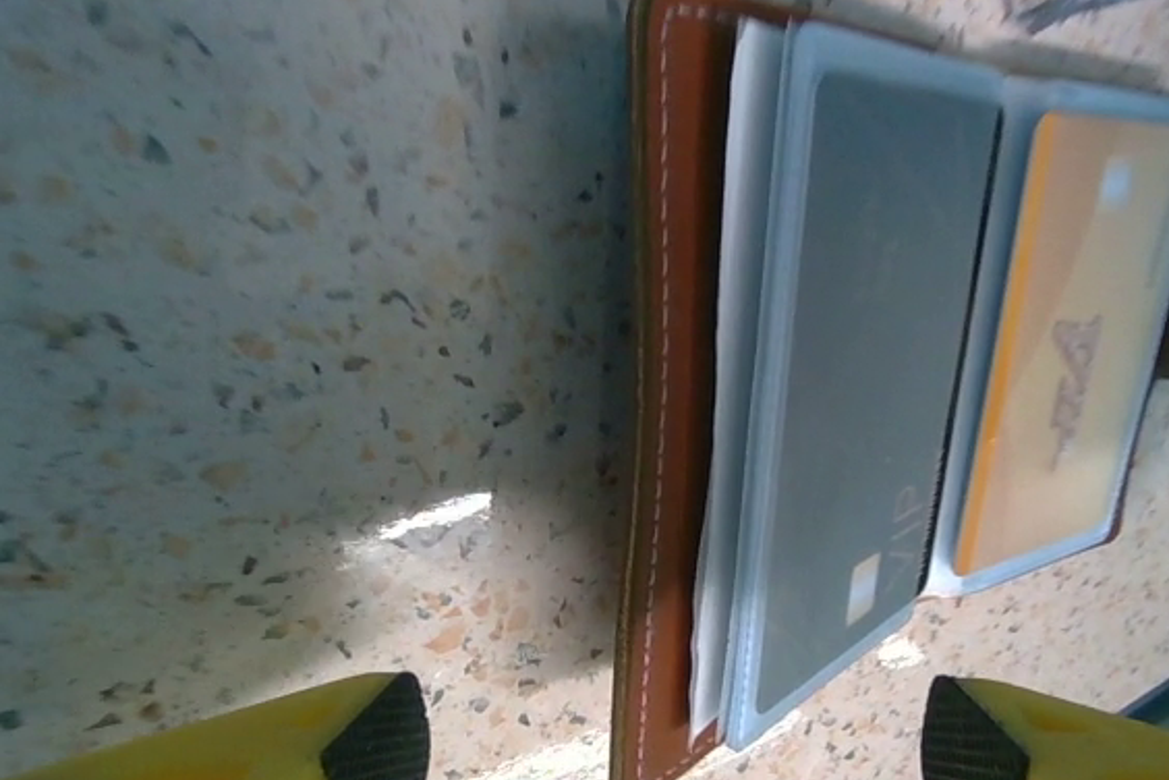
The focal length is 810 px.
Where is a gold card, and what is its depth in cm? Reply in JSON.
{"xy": [1107, 191], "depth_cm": 14.5}
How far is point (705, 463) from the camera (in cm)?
10.0
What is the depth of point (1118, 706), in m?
0.26
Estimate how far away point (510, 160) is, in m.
0.10
